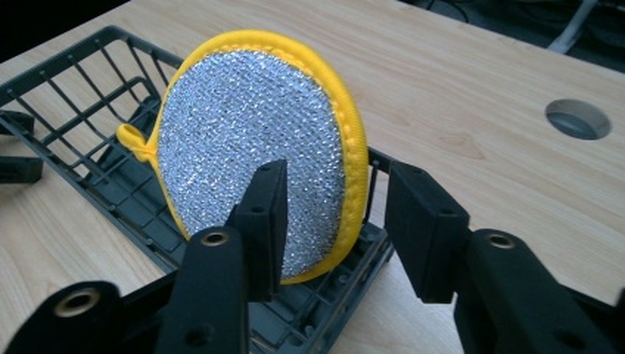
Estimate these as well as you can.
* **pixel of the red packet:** no red packet in view
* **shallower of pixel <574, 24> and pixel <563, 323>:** pixel <563, 323>
